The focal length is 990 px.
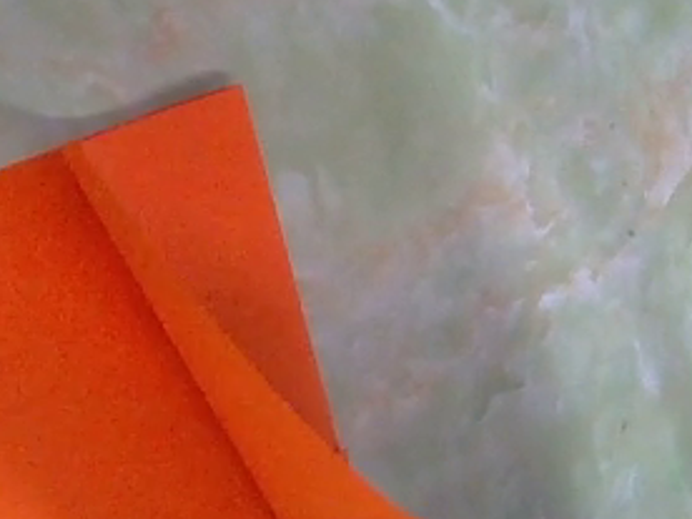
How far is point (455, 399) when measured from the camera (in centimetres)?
31.2

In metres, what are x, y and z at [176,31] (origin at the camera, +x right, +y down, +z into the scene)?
(-0.041, -0.055, 0.234)

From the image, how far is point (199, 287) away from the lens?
0.237 meters

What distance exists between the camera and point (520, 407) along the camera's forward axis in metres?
0.337

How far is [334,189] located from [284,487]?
8.2 cm

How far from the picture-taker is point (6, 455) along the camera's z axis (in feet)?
0.655

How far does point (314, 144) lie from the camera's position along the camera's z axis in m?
0.268

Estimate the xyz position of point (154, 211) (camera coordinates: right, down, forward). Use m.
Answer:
(-0.045, -0.011, 0.228)

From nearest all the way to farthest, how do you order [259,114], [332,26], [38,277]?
[38,277] → [259,114] → [332,26]

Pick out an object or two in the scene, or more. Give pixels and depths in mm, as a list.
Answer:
- paper (134, 397): 223 mm

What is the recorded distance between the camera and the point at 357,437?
0.279 m

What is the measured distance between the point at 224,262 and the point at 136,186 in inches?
1.25

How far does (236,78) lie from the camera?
0.248m

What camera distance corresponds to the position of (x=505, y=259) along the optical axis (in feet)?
1.089

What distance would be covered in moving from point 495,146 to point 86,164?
159 millimetres

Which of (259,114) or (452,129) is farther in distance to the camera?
(452,129)

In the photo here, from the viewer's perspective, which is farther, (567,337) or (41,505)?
(567,337)

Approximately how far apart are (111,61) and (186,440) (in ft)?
0.297
